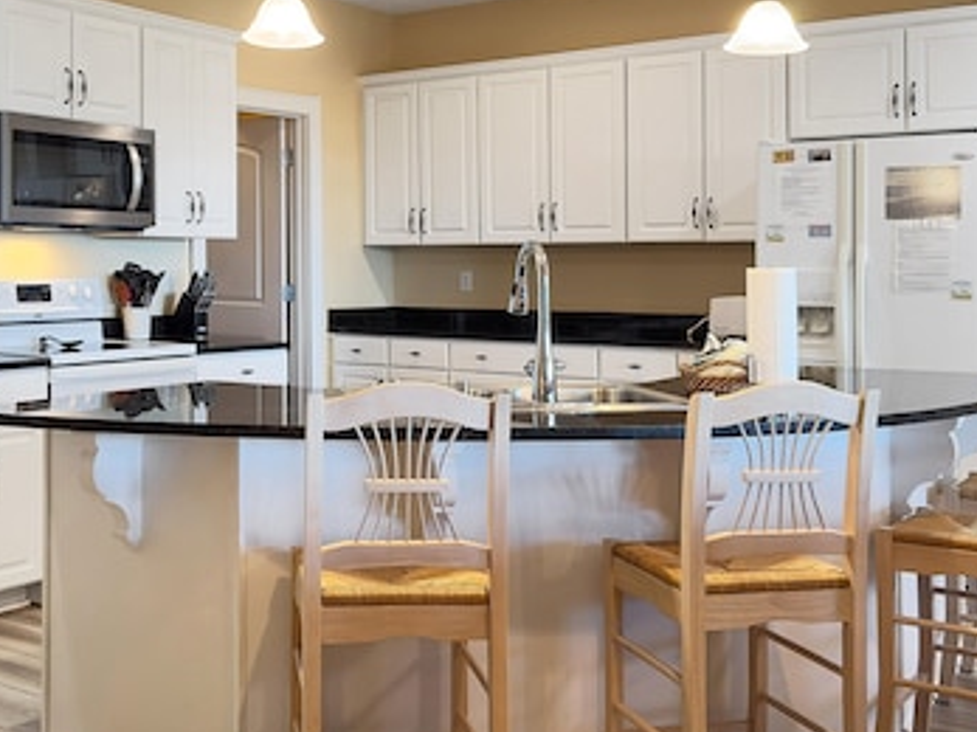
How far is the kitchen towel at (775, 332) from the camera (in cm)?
314.5
